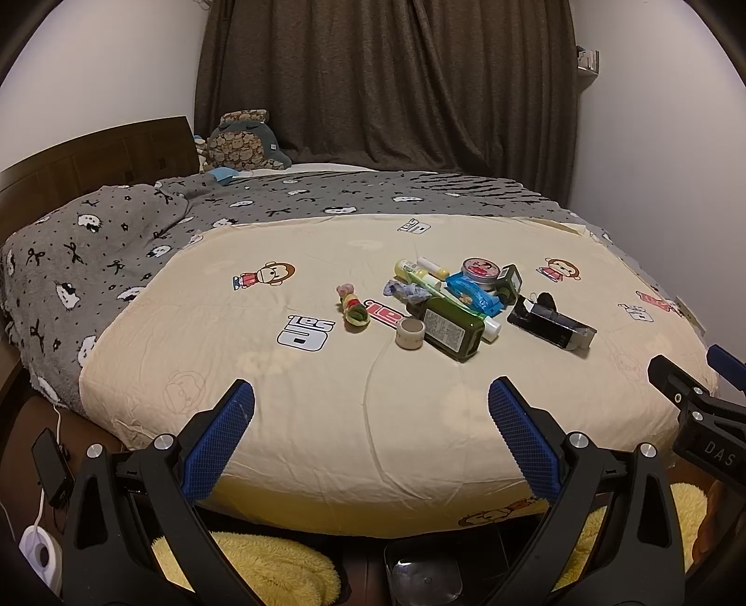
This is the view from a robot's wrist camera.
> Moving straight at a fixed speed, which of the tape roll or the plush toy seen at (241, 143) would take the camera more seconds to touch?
The plush toy
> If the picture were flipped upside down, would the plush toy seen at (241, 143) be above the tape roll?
No
